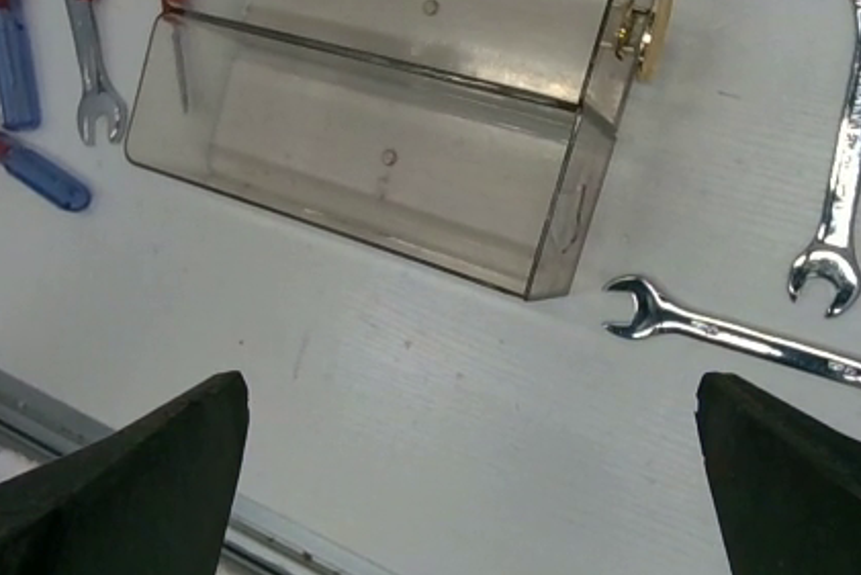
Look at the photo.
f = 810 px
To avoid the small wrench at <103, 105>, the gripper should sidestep right.
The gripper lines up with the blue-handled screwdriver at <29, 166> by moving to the left.
